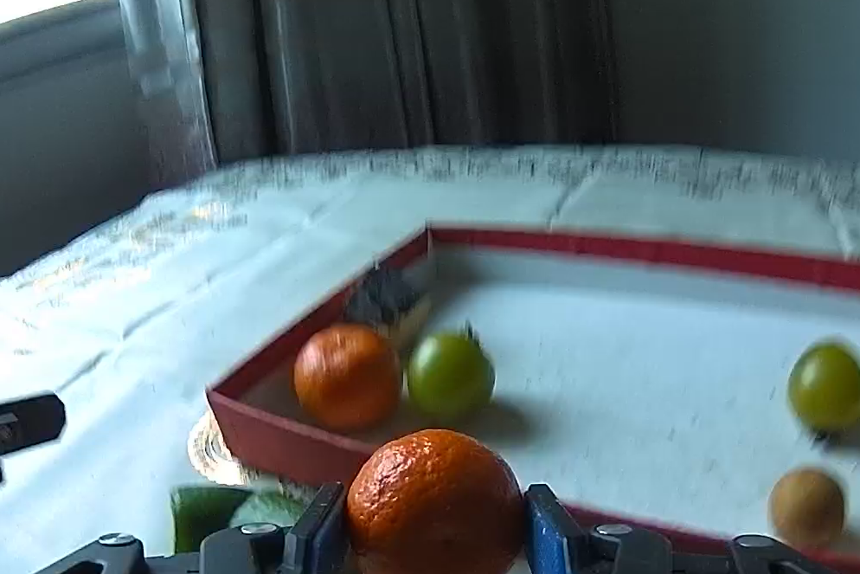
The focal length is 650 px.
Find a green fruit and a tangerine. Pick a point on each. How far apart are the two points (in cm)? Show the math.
Green fruit: at (828, 385), depth ≈ 20.6 cm
Tangerine: at (433, 510), depth ≈ 11.6 cm
Difference in the image plane ≈ 14.5 cm
Depth difference = 20.6 − 11.6 = 9.0 cm
Total distance = √(difference in the image plane² + depth difference²) = √(14.5² + 9.0²) = 17.1 cm
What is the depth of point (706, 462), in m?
0.219
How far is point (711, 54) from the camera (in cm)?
106.0
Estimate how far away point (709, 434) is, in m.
0.232
